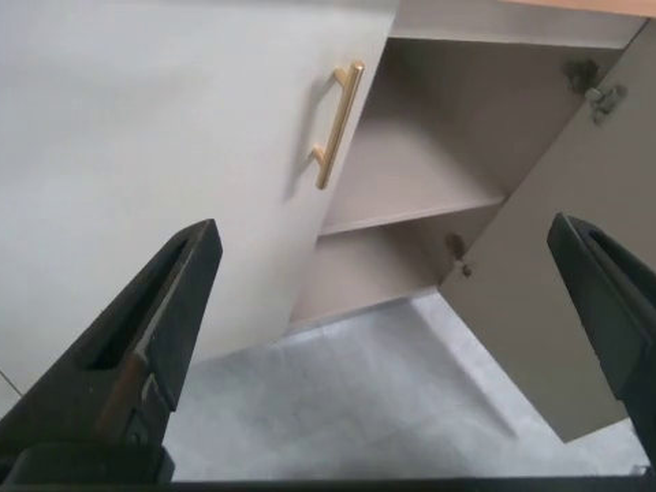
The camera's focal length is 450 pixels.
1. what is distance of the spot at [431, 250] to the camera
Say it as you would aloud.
Thirty-nine inches.
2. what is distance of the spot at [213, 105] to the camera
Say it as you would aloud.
Fourteen inches.
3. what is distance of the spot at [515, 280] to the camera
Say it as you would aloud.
Thirty-one inches.
